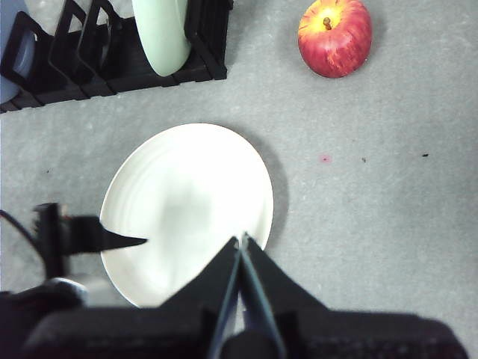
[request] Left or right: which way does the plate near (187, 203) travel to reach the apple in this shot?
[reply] Right
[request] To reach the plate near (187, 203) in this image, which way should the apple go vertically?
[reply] Down
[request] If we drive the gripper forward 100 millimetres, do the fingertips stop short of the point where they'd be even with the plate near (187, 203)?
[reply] Yes
